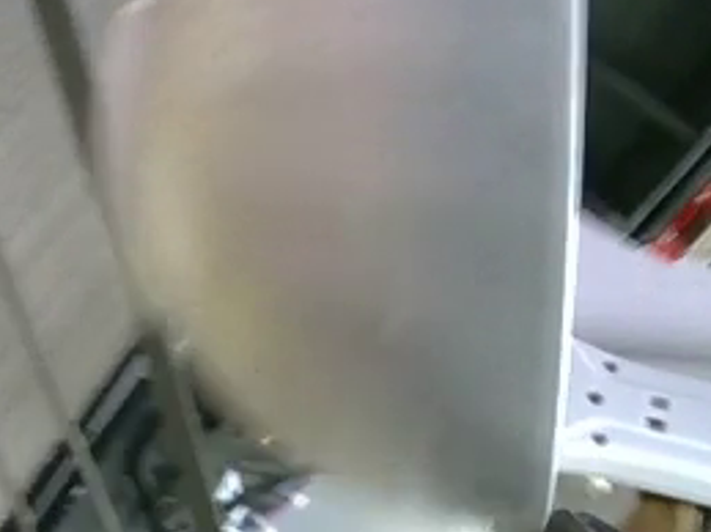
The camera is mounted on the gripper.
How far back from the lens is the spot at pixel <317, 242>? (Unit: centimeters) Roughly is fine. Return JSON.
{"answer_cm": 13}
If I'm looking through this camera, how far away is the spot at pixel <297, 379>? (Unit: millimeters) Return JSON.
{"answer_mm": 140}
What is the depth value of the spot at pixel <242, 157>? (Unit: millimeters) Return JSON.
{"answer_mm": 135}
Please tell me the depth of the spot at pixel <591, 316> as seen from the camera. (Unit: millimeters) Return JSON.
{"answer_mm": 818}
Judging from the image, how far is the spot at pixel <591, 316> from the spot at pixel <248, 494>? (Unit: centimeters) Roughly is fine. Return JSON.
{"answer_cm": 34}
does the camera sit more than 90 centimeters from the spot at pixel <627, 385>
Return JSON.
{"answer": false}
